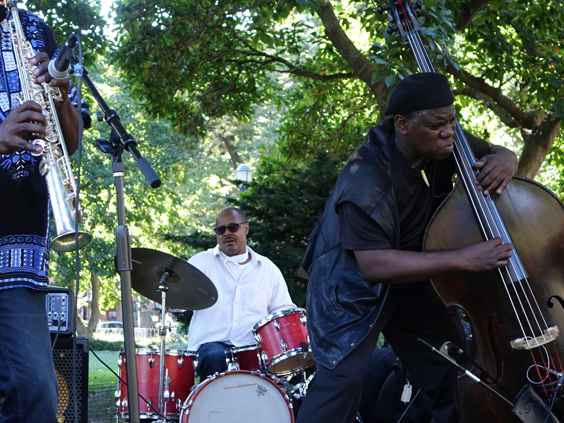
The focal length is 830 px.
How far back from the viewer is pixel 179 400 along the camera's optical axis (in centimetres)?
606

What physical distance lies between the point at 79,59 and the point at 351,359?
1835 mm

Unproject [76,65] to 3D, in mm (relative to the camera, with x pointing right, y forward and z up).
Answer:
(-635, 2524, 453)

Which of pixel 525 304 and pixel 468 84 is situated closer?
pixel 525 304

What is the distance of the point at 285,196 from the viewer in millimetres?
10917

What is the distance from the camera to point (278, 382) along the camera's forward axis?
5.82m

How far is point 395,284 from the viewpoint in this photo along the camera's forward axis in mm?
3723

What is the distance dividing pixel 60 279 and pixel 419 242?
23.2m

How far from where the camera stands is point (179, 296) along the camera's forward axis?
19.6 feet

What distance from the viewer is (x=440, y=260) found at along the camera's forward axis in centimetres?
354

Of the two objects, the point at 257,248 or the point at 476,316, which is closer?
the point at 476,316

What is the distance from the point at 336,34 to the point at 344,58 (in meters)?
1.55

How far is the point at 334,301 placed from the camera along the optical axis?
3791 mm

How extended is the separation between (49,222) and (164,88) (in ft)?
31.3

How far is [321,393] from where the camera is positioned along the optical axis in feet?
12.1

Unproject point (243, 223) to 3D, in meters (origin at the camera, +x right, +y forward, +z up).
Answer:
(-0.35, 7.34, -0.10)

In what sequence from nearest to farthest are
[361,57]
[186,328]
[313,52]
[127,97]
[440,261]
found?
[440,261], [361,57], [186,328], [313,52], [127,97]

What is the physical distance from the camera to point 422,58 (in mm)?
4098

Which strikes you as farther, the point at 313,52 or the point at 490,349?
the point at 313,52

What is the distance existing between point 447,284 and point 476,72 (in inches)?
430

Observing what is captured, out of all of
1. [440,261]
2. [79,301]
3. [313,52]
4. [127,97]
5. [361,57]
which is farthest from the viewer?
[79,301]

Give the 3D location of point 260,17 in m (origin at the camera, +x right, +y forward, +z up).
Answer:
(-0.27, 10.27, 2.40)

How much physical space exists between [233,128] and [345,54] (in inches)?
1011
